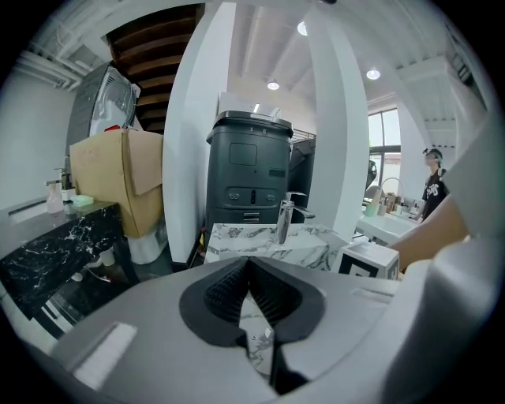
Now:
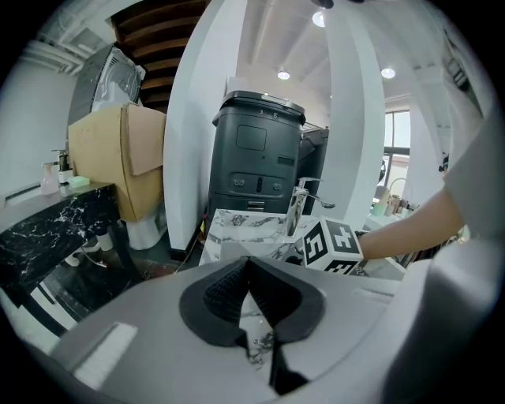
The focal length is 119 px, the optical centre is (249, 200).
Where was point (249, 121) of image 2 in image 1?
[240, 139]
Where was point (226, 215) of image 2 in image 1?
[223, 228]
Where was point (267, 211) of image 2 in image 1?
[261, 221]
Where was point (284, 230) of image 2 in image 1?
[276, 239]
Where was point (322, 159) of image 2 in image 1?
[312, 168]
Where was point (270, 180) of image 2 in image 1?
[263, 192]
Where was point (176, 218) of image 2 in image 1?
[176, 233]
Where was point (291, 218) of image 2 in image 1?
[281, 228]
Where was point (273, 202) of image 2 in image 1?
[267, 212]
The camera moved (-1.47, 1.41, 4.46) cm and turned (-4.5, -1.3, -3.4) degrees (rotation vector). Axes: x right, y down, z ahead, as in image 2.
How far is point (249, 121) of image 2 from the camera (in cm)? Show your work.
In image 1: (240, 139)
Lens distortion: too large to triangulate
Depth by eye ~ 56.1 cm
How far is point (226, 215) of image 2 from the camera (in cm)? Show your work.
In image 1: (223, 228)
Lens distortion: small
Corrected for the turn = (223, 228) rotated by (4.5, 1.3, 3.4) degrees = (225, 217)
Parallax in y = 217 - 215 = 2 px, too small to triangulate
Depth by eye ~ 34.7 cm
